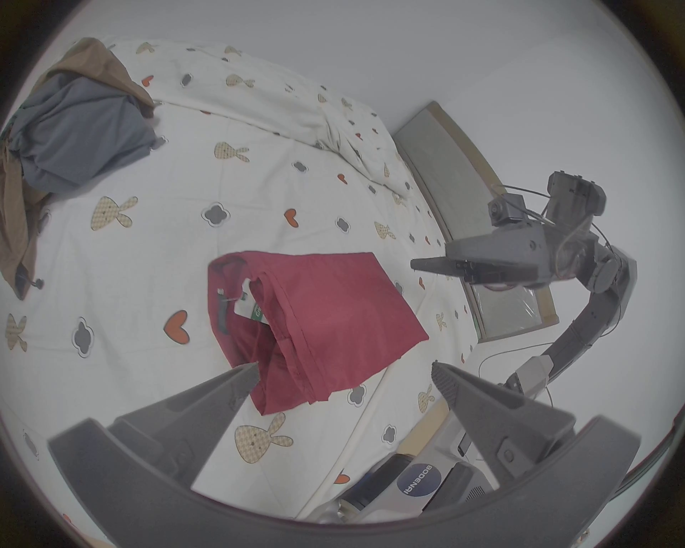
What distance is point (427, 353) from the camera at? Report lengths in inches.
18.9 in
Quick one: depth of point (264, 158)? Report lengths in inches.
14.7 in
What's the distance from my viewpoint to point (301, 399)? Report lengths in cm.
23.1 cm
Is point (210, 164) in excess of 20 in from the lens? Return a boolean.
false
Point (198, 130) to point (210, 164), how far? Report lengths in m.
0.128 m
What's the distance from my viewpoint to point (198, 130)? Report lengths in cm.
28.2 cm
